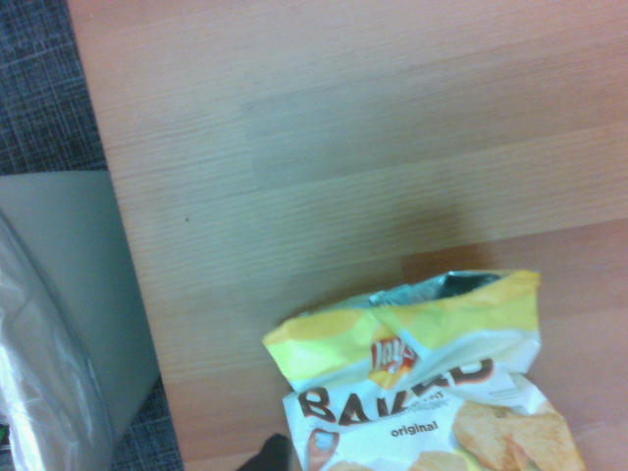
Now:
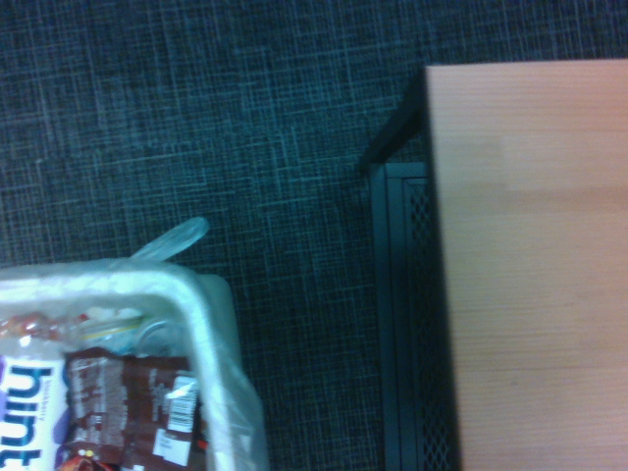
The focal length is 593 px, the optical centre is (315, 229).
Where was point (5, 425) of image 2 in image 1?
out of view
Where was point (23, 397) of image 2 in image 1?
out of view
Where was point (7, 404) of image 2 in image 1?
out of view
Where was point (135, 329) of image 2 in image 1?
out of view
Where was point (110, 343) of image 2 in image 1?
out of view
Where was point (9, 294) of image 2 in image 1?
out of view
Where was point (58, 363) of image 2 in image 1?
out of view
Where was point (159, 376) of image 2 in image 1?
out of view
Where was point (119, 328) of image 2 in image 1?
out of view
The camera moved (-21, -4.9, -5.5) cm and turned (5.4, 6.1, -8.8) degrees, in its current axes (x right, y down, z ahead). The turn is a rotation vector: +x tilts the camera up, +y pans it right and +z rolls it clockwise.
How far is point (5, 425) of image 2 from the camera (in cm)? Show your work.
Same point in image 1: out of view, so can't triangulate
Depth ≈ 41.6 cm
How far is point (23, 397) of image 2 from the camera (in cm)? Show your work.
Same point in image 1: out of view, so can't triangulate
Depth ≈ 42.1 cm
